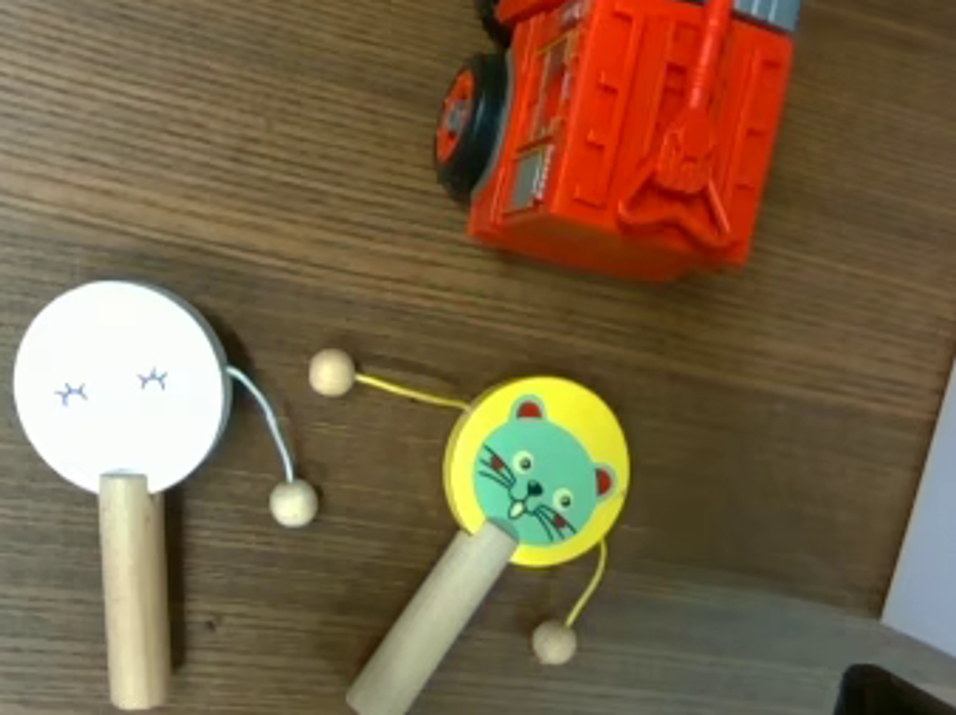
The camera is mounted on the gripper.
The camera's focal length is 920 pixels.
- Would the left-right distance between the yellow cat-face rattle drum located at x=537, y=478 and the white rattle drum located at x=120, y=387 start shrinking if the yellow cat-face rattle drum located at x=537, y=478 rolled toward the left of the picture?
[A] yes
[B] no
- [A] yes
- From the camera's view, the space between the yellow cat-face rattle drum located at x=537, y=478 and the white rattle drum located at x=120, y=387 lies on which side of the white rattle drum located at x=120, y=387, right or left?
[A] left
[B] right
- [B] right
